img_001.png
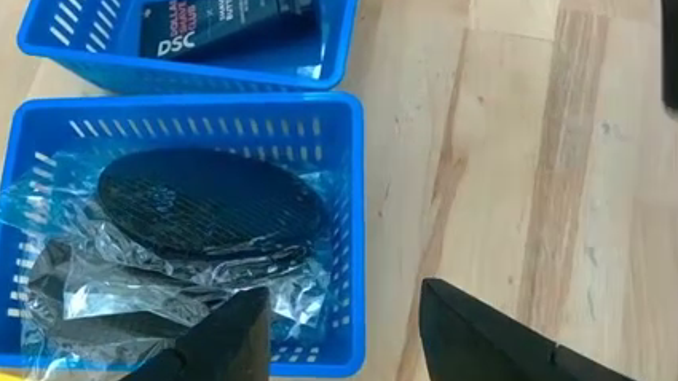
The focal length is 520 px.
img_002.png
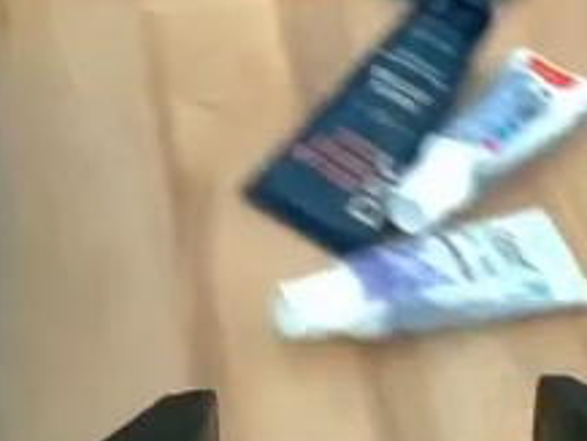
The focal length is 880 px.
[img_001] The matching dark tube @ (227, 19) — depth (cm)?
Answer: That's 27.1 centimetres.
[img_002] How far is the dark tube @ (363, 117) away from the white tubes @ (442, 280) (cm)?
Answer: It comes to 6.1 centimetres.
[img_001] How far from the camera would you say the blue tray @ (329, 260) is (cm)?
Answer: I'd estimate 20.7 centimetres.
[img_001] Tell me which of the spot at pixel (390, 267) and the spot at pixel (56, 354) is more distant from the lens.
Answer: That's the spot at pixel (390, 267).
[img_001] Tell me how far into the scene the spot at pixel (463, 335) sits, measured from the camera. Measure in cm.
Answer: 8.5 centimetres or so.
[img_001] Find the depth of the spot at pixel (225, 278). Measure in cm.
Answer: 18.3 centimetres.
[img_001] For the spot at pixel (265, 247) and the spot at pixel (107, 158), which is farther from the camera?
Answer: The spot at pixel (107, 158), it's more distant.
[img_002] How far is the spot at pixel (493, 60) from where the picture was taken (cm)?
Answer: Estimated at 32.0 centimetres.
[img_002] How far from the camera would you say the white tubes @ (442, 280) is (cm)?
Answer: I'd say 24.9 centimetres.
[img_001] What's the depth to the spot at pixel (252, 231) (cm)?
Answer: About 19.6 centimetres.
